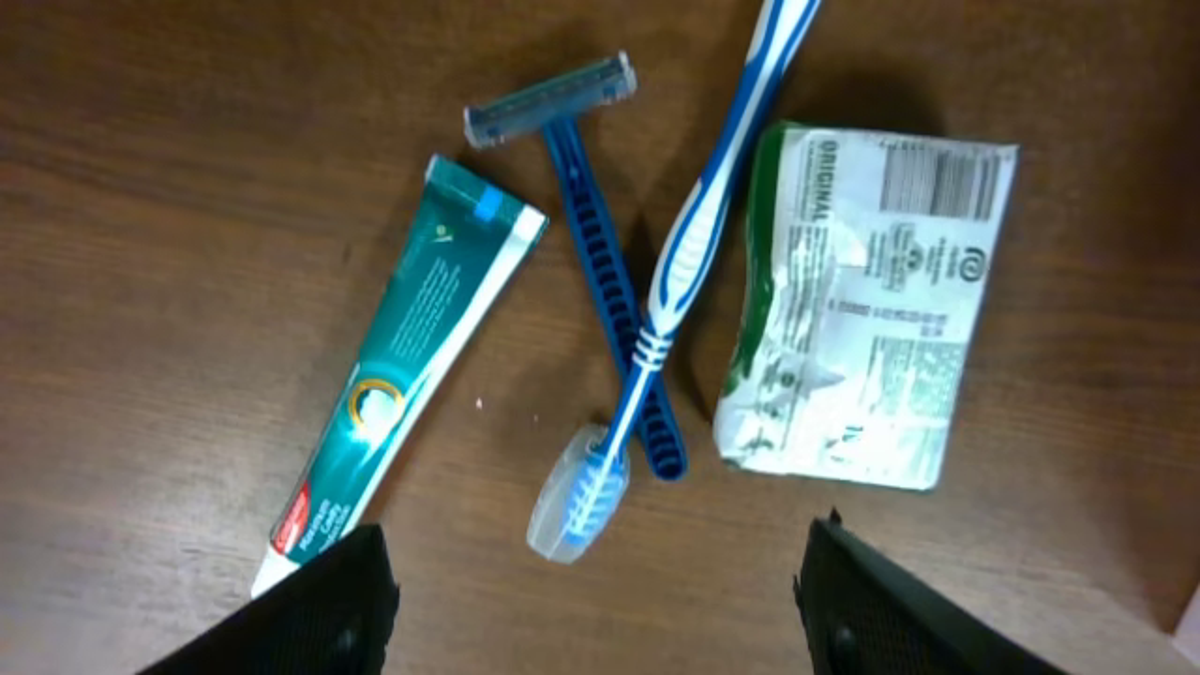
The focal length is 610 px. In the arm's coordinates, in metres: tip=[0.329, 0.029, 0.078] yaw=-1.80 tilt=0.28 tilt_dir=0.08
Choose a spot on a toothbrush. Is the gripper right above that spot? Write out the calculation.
Toothbrush: pixel (589, 479)
Where the gripper would land: (622, 415)
Gap right in the image ≈ -0.008 m
Gap up in the image ≈ -0.018 m
Image right, in the arm's axes = (cos(yaw), sin(yaw)) = (cos(-1.80), sin(-1.80)) = (-0.227, -0.974)
Image up, in the arm's axes = (-sin(yaw), cos(yaw)) = (0.974, -0.227)
Move = gap right × image right + gap up × image up = -0.008 × (-0.227, -0.974) + (-0.018) × (0.974, -0.227) = (-0.016, 0.012) m
Target = tip + move = (0.329, 0.029) + (-0.016, 0.012) = (0.313, 0.041) m
Length of the move = √((-0.016)² + 0.012²) = 0.02000 m
Lined up (within 0.02 m)? 0.02000 ≥ 0.02, so no
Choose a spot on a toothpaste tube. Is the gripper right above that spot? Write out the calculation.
Toothpaste tube: pixel (477, 227)
Where the gripper would land: (622, 415)
Gap right in the image ≈ -0.041 m
Gap up in the image ≈ 0.049 m
Image right, in the arm's axes = (cos(yaw), sin(yaw)) = (cos(-1.80), sin(-1.80)) = (-0.227, -0.974)
Image up, in the arm's axes = (-sin(yaw), cos(yaw)) = (0.974, -0.227)
Move = gap right × image right + gap up × image up = -0.041 × (-0.227, -0.974) + 0.049 × (0.974, -0.227) = (0.057, 0.029) m
Target = tip + move = (0.329, 0.029) + (0.057, 0.029) = (0.386, 0.058) m
Length of the move = √(0.057² + 0.029²) = 0.064 m
Lined up (within 0.02 m)? 0.064 ≥ 0.02, so no
